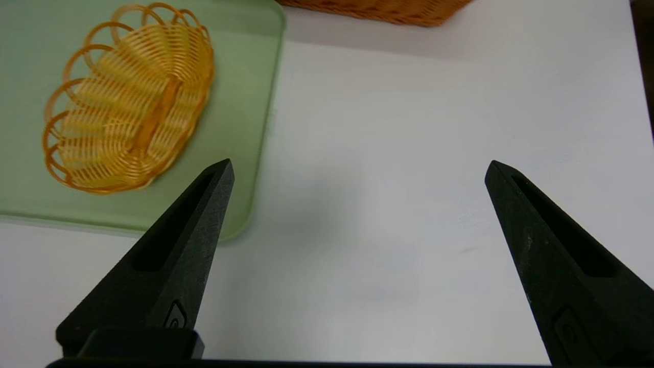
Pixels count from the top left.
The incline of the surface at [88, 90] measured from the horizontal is 60 deg.
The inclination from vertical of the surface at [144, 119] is 85 deg.
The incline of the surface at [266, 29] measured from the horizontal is 7 deg.
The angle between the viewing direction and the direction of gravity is 17 deg.
